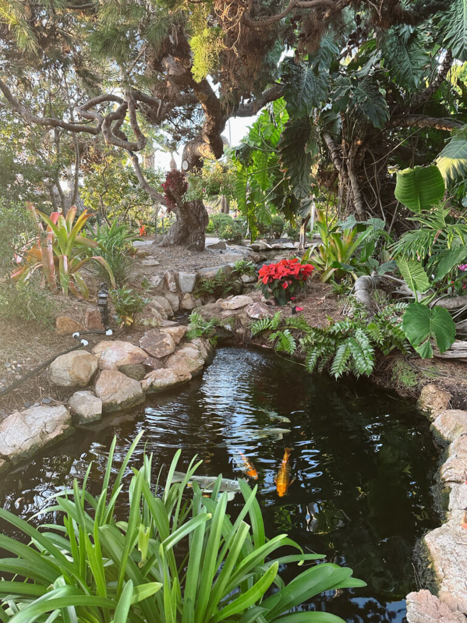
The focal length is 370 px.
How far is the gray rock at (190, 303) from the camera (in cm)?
561.7
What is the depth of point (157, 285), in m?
5.559
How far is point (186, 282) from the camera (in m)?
5.758
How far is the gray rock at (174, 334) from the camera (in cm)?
416.8
